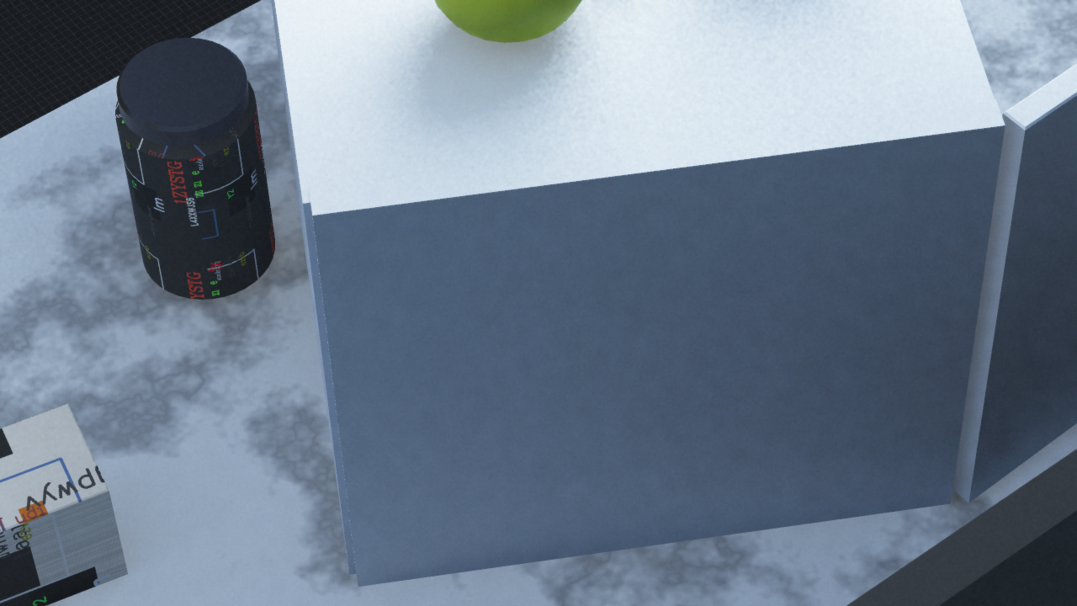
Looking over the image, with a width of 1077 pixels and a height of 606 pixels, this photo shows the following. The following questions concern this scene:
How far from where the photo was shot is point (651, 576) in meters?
1.538

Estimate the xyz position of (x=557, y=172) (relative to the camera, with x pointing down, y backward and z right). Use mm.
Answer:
(-58, -1328, 8)

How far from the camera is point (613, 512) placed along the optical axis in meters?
1.522

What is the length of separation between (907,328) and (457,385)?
0.220 m

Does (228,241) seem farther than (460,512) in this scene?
Yes

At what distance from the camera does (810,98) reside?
4.441 feet

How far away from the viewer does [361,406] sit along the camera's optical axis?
4.670 ft

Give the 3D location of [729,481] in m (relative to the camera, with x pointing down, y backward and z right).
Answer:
(0.091, -1.517, 0.097)

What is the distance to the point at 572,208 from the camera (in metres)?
1.338

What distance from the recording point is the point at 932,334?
1.449 metres

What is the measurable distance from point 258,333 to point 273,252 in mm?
54

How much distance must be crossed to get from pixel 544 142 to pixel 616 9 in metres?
0.090

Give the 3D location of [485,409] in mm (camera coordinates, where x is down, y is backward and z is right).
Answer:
(51, -1440, -26)

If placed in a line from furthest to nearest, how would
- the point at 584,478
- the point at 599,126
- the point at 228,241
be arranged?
the point at 228,241, the point at 584,478, the point at 599,126

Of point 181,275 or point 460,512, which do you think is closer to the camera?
point 460,512

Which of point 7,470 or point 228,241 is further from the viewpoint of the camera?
point 228,241

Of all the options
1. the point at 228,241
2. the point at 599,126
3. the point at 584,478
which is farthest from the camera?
the point at 228,241

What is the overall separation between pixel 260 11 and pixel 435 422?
45.1cm

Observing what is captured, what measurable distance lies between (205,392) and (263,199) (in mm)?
111

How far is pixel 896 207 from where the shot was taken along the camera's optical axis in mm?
1372

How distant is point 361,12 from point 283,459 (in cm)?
29.9

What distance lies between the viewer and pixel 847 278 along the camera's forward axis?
1.406m

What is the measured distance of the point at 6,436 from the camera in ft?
4.959
